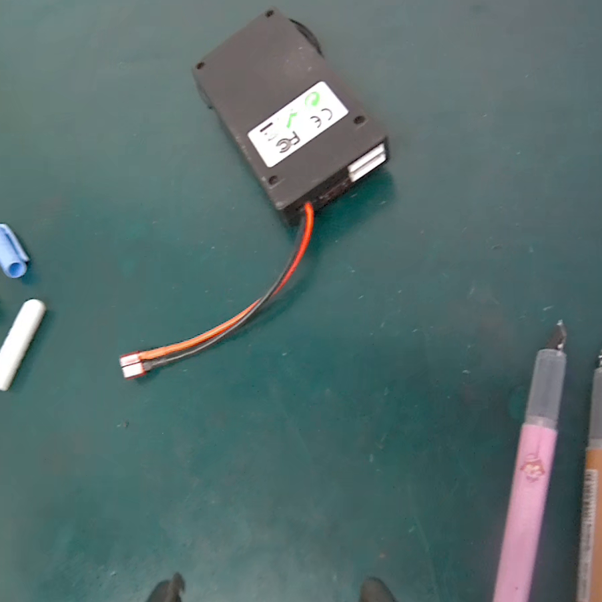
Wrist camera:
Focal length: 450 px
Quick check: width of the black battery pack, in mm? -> 66 mm.
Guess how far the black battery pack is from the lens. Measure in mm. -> 257 mm.
